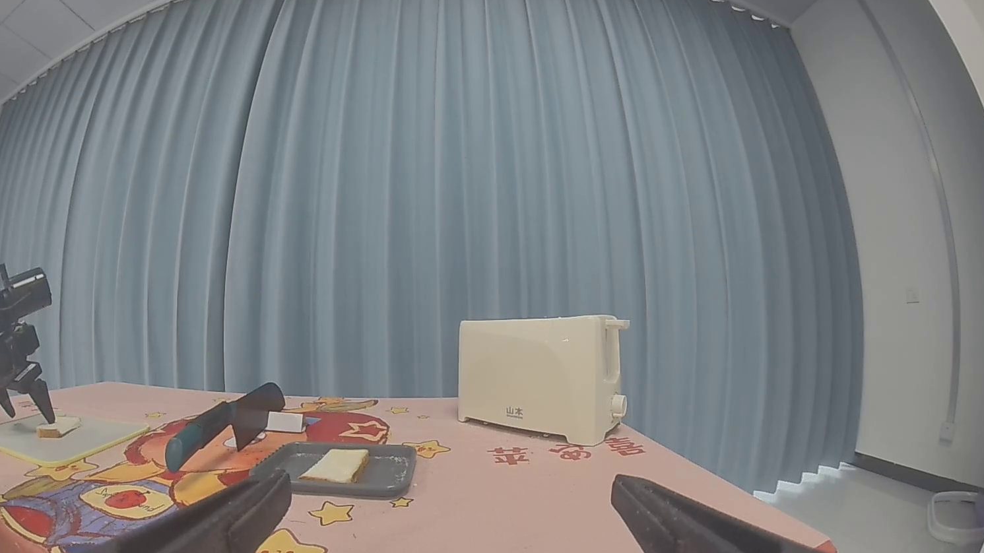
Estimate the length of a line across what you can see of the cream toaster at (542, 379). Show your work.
True span ~ 23.6 cm
Edge pixels: (458, 378), (621, 381)
Span in pixels = sqrt((621 - 458)**2 + (381 - 378)**2) = 163 px
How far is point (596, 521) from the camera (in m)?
0.228
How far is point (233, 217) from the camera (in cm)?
117.5
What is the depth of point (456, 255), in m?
1.219
